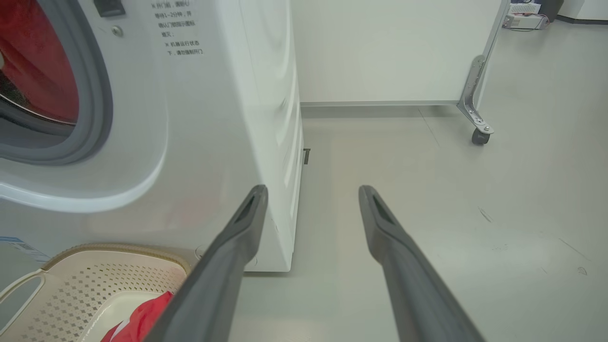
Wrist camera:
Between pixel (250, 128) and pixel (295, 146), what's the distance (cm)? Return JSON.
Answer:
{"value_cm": 31.3}
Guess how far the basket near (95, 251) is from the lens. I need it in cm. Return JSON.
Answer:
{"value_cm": 37.1}
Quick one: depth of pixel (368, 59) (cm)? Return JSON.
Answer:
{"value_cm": 73.0}
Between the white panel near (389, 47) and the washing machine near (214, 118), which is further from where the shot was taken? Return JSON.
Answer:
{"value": "white panel"}
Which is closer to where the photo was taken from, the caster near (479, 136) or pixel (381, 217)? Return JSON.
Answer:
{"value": "pixel (381, 217)"}
